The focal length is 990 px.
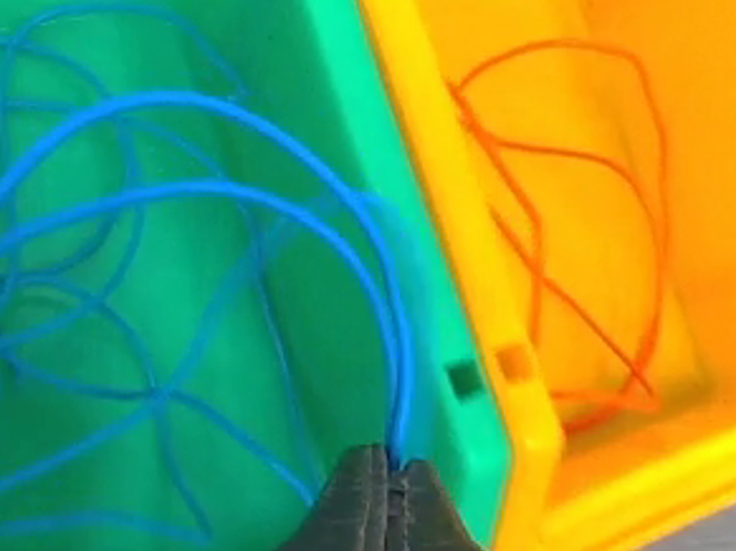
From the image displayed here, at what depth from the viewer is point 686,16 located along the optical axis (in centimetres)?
26.9

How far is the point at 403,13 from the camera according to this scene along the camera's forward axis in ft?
0.649

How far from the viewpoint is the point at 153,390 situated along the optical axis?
0.773 ft

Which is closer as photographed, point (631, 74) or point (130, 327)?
point (130, 327)

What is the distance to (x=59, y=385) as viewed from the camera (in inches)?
9.02

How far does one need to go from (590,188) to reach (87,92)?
0.143 metres

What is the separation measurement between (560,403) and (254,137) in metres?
0.114

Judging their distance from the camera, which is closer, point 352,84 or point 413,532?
point 413,532

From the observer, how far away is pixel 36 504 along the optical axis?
22.5cm

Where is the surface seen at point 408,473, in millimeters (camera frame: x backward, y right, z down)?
(-133, 6, 27)

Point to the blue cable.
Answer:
(127, 104)

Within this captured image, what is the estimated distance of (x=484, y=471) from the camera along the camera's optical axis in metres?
0.184

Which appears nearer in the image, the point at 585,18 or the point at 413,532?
the point at 413,532

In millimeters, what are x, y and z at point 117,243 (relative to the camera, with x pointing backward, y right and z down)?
(-244, -61, -7)

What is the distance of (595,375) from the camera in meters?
0.283

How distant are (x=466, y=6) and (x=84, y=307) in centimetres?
14.0

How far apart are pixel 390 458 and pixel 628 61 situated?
18.4 centimetres

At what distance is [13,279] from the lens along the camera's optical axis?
23.1 centimetres

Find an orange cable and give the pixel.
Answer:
(534, 251)
